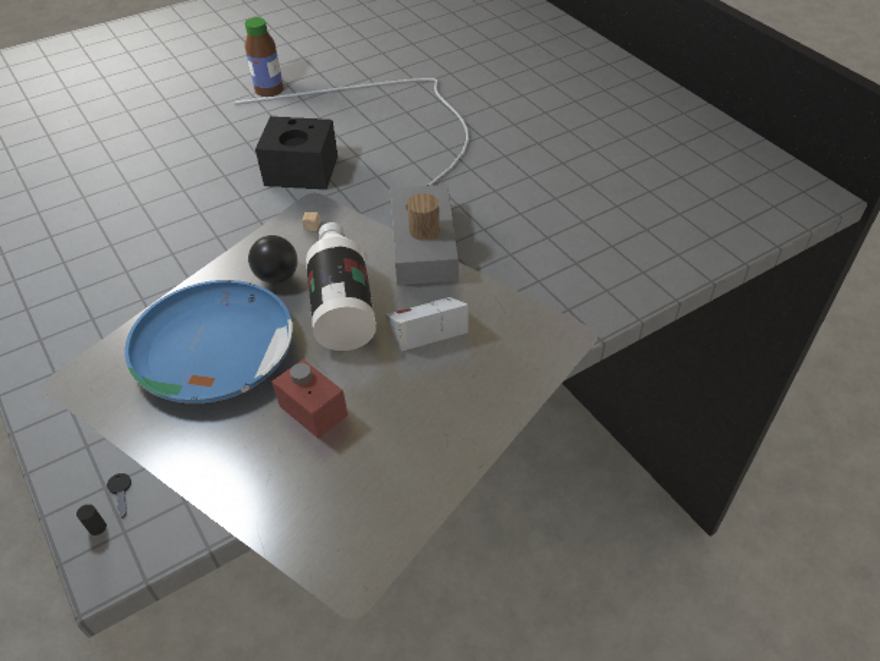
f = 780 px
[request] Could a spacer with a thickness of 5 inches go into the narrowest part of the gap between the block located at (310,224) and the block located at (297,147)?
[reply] Nope.
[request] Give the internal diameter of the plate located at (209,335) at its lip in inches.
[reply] 7 inches.
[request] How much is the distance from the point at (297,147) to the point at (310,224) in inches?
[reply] 4 inches.
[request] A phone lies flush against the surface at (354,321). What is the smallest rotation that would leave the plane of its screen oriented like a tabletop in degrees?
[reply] 90°.
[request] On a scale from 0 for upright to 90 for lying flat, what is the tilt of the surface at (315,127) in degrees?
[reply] 88°.
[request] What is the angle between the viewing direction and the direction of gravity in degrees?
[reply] 44°.
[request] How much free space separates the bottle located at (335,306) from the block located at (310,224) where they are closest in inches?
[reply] 2 inches.
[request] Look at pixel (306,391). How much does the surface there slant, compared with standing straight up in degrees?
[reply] 88°.
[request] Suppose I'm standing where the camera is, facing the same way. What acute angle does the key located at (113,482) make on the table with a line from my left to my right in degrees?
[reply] 80°.
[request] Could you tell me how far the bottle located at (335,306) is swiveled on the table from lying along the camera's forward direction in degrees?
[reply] 8°.
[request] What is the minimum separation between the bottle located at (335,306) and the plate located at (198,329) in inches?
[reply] 1 inch.
